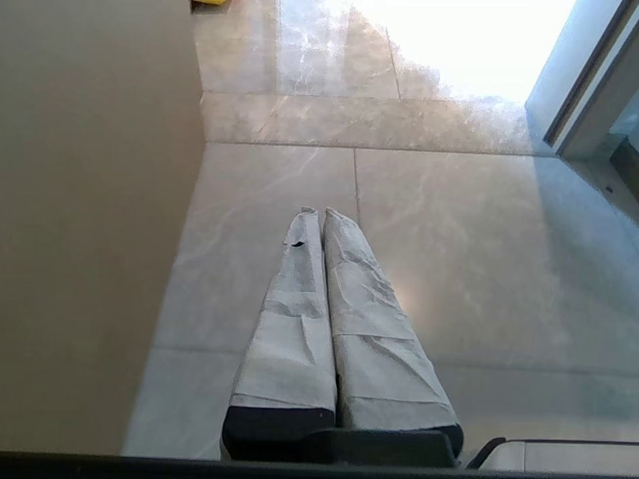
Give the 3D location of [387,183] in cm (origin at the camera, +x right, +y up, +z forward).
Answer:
(16.5, 13.8, 110.5)

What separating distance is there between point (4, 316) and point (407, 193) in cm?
89.5

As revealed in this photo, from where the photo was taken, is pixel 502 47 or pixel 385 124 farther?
pixel 502 47

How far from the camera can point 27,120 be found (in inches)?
15.45

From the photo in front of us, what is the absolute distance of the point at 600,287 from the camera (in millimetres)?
938

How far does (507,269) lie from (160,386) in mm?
734

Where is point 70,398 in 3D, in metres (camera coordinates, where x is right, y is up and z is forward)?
(-0.299, -0.191, 0.487)

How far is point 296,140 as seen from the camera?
1198mm

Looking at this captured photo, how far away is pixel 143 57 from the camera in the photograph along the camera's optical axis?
69.4 centimetres

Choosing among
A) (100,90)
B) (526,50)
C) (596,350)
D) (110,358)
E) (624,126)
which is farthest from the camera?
(526,50)

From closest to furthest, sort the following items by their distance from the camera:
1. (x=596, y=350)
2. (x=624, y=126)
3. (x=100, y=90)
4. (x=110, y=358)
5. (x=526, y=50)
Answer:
(x=100, y=90), (x=110, y=358), (x=596, y=350), (x=624, y=126), (x=526, y=50)

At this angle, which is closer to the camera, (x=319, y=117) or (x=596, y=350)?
(x=596, y=350)

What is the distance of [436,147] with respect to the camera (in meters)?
1.215

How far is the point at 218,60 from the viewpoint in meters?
1.462

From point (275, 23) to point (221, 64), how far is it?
1.201 ft

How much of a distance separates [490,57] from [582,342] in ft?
3.607

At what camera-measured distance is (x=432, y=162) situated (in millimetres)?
1171

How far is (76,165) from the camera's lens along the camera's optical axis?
1.597 feet

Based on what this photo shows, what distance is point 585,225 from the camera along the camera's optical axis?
1054mm

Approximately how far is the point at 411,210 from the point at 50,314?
0.804 m

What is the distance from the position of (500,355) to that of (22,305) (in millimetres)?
764

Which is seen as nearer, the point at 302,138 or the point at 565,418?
the point at 565,418

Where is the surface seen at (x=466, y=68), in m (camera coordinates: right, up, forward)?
(0.487, 0.576, 1.511)
